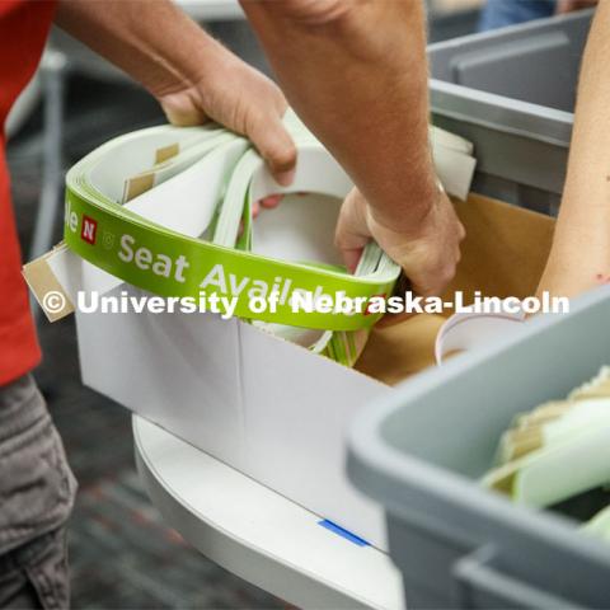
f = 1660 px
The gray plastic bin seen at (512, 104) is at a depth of 2175 mm.
